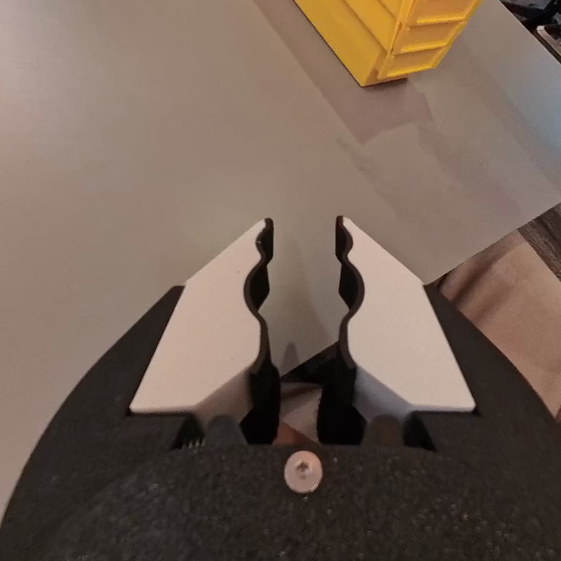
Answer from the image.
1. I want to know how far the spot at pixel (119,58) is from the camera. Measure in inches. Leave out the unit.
10.4
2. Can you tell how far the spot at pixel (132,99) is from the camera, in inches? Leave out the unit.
10.0
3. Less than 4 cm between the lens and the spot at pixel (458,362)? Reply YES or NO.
NO
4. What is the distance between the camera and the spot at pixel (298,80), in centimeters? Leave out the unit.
30.3
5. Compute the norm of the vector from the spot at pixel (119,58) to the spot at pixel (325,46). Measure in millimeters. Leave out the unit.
214
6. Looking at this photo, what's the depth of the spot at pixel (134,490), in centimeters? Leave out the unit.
5.3
